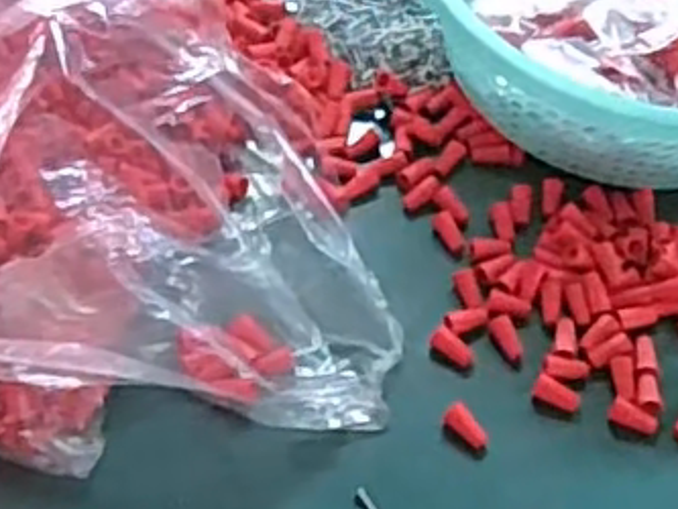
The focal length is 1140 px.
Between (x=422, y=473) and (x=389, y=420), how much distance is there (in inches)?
1.19

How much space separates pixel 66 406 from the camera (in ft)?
1.84

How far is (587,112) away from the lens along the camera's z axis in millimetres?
579

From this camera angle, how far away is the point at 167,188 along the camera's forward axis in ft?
2.06

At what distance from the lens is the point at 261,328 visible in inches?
23.00

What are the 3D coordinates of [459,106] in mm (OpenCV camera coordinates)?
(71, -88, 670)

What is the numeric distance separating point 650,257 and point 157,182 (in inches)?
10.58

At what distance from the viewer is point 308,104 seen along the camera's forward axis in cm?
66.5

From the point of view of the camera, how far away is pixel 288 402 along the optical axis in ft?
1.88

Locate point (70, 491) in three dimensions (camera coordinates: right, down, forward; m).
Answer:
(-0.128, 0.111, 0.553)

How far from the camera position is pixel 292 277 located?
598mm

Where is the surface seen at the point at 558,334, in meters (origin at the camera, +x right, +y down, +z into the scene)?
(0.112, 0.040, 0.594)

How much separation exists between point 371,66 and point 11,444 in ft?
0.98

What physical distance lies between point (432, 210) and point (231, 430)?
0.17 meters

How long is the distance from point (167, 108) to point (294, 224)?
99 millimetres

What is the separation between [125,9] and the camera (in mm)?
621

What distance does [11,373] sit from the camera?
0.56 m

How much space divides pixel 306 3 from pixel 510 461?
0.32 m
